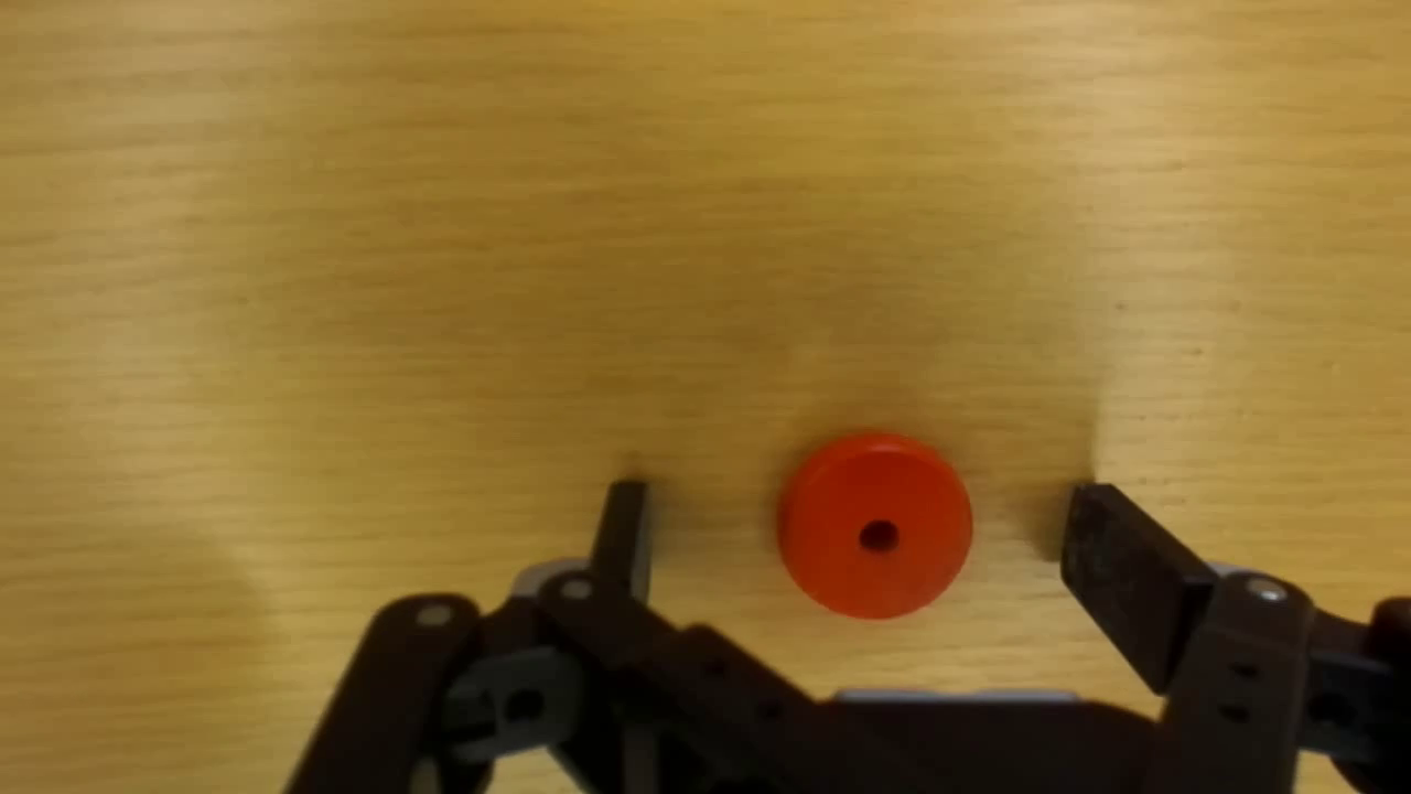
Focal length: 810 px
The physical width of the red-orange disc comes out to 3.6 centimetres.
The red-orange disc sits 14.8 centimetres from the camera.
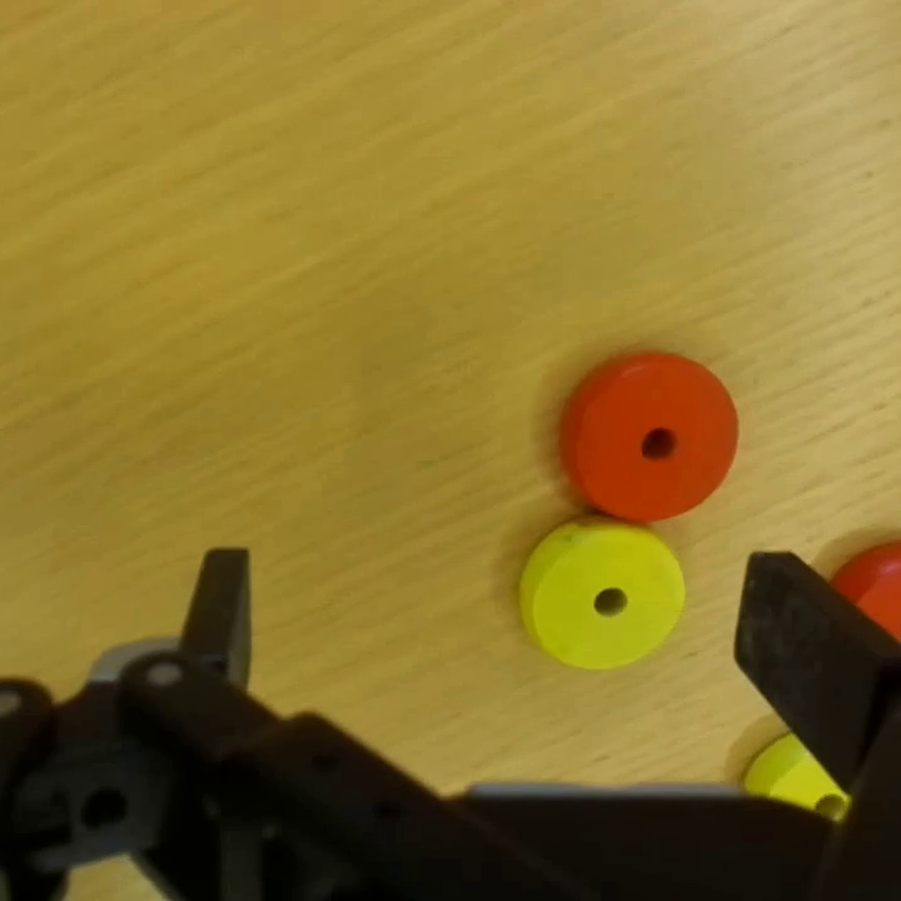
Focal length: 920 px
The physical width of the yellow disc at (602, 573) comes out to 3.7 centimetres.
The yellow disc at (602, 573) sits 20.5 centimetres from the camera.
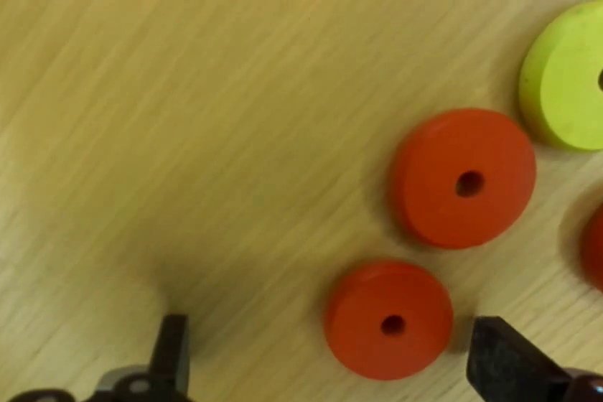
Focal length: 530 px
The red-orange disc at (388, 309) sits 14.8 centimetres from the camera.
